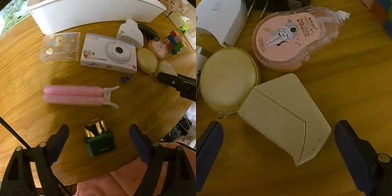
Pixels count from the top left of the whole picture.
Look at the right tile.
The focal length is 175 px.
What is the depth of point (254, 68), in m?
0.131
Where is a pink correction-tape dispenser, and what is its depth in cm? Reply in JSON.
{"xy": [291, 38], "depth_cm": 12.5}
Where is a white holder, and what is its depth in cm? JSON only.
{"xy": [223, 9], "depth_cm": 14.3}
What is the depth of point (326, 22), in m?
0.124
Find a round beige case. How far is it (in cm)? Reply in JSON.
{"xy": [228, 82], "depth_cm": 13.1}
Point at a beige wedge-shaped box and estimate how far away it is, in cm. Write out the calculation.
Location: (285, 117)
Opposite edges: (256, 86), (324, 144)
Size in the image = sqrt((324 - 256)^2 + (144 - 86)^2) = 89 px
True size: about 6.0 cm
Depth = focal length * true size / size in the image = 175 * 6.0 / 89 = 11.8 cm
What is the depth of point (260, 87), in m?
0.118
